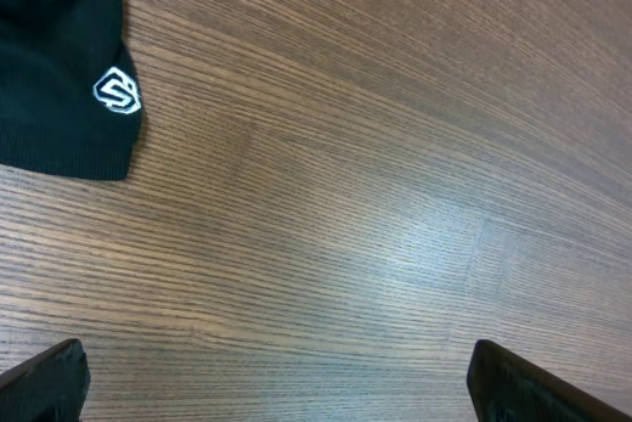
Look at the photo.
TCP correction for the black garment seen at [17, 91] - left by 0.084 metres / up by 0.054 metres
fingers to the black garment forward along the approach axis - 0.060 metres
